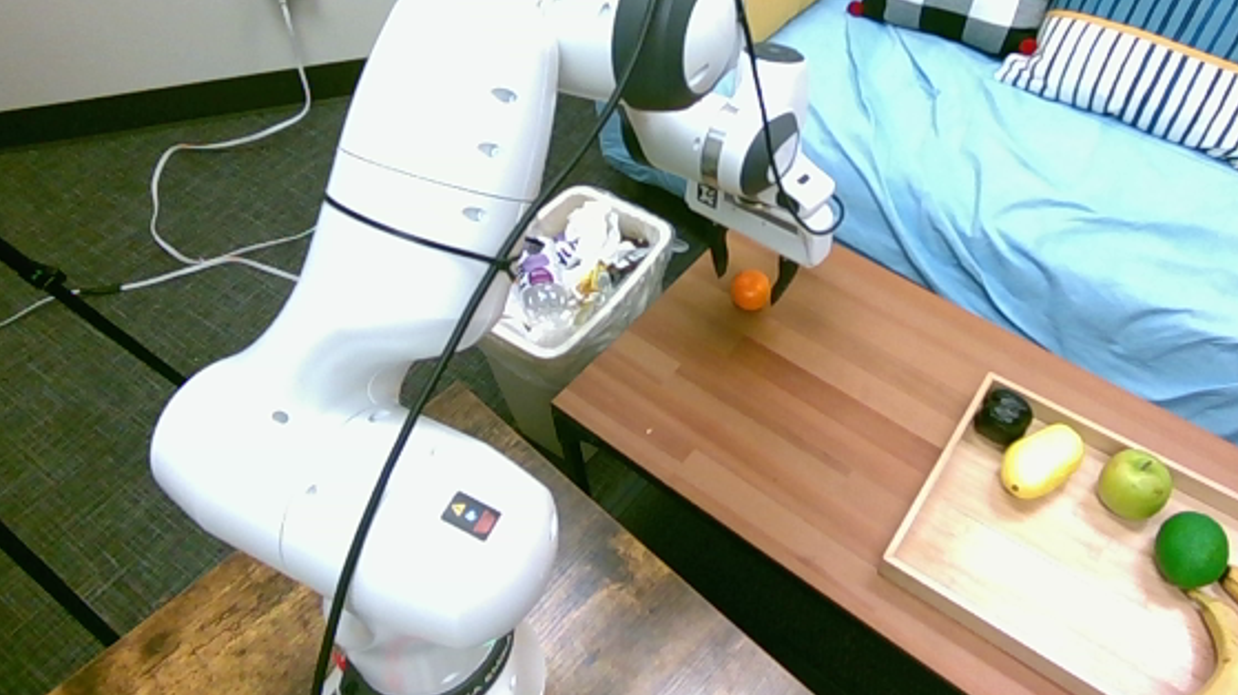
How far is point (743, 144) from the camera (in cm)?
89.2
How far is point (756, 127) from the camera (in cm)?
89.4
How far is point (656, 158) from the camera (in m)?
0.939
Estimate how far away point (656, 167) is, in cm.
95.4
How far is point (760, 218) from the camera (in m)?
1.073
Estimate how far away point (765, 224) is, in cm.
107.3
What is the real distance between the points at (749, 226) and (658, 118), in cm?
23.5
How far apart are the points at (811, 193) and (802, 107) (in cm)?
10.2
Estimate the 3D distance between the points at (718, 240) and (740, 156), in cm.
27.3
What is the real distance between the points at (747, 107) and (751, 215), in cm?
20.2
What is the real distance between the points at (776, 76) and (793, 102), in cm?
4.0
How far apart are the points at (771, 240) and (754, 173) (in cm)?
19.4
